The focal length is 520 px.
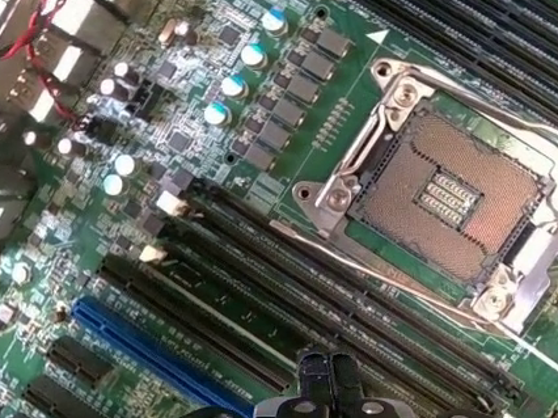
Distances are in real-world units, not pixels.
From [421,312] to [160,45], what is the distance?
15.0cm

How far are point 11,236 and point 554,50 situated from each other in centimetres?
23.1

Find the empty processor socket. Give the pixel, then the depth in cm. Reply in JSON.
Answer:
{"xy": [447, 195], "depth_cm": 19.8}

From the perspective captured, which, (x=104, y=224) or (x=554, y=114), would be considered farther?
(x=104, y=224)

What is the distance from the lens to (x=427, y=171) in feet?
0.646

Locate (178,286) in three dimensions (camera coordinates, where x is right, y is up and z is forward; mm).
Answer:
(-35, -27, 178)

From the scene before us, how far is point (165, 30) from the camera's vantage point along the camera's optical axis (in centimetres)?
20.8

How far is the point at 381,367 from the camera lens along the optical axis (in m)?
0.200

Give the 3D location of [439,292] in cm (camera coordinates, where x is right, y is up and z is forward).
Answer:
(6.3, -3.3, 19.9)

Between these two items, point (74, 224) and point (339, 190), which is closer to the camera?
point (339, 190)

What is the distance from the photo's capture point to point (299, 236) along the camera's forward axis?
0.594 feet

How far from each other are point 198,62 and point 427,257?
11.9 centimetres

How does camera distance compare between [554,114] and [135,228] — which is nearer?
[554,114]

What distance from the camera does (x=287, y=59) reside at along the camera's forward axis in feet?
0.672

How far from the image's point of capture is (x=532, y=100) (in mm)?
189

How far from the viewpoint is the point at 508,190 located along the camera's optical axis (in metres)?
0.194

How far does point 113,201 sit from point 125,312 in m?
0.047

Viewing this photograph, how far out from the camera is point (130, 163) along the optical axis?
0.206 metres
